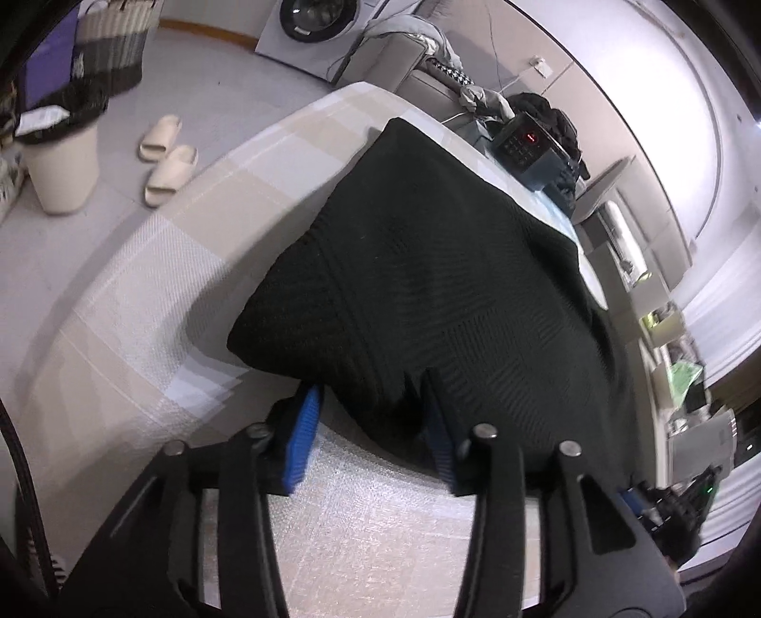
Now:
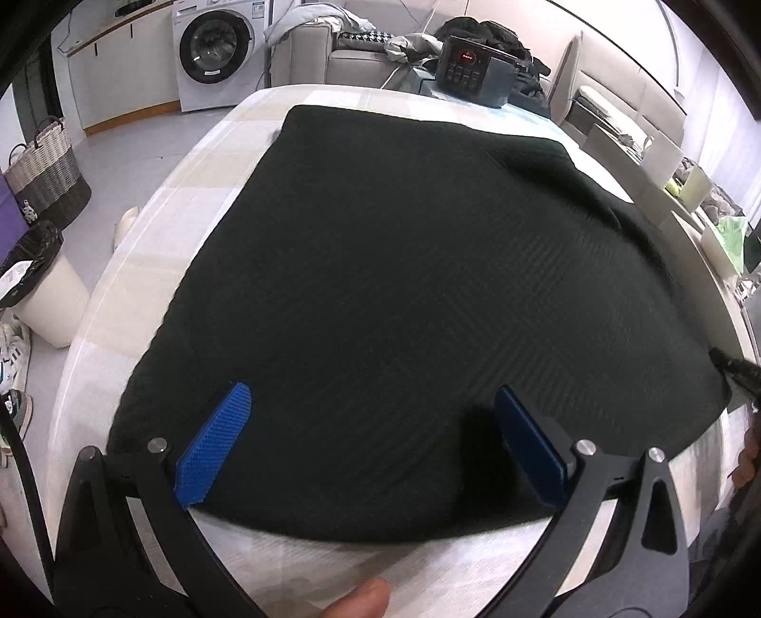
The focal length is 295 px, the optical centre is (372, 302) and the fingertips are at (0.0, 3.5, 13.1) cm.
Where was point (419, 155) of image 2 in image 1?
[478, 206]
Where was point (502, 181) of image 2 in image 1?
[524, 253]
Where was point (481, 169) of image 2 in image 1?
[514, 238]
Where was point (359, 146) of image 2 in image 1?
[439, 179]
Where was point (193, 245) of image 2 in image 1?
[299, 189]
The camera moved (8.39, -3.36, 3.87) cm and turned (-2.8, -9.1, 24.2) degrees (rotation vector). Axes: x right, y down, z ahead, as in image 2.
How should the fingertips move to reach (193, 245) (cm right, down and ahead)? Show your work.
Match in image 1: (299, 189)
Lens distortion: too large to triangulate
Depth ~ 19.4 cm
Right of the camera ~ -13.8 cm
Down from the camera ~ -4.4 cm
Offset = (right, down, depth) - fingertips = (-13.8, -4.4, 19.4) - (0.0, 3.5, 13.1) = (-13.8, -7.9, 6.3) cm
Would the fingertips close on that exact spot? no
